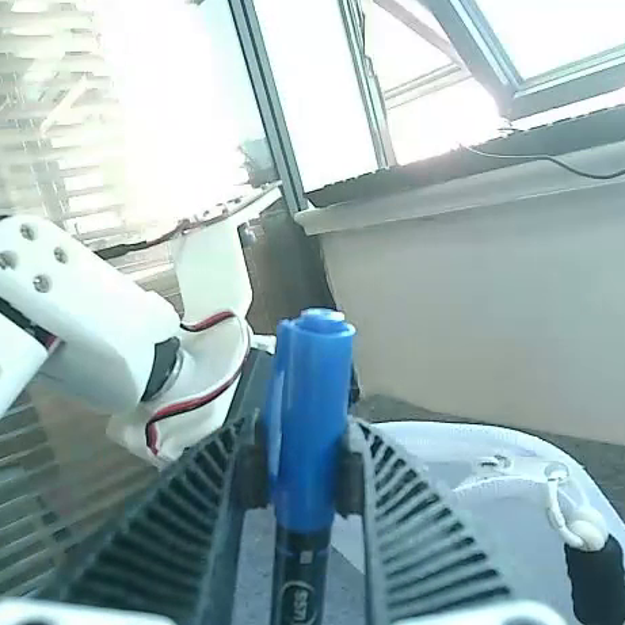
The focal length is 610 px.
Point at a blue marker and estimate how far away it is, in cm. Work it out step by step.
Pixel: (309, 389)
Endpoints: (270, 472), (335, 477)
Size in the image = √((335 − 270)² + (477 − 472)²) = 65 px
Real size ≈ 1.3 cm
Depth = focal length × real size / size in the image = 610 × 1.3 / 65 = 12.2 cm
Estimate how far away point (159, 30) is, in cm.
70.9
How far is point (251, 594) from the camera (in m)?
0.511
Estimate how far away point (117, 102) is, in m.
0.684
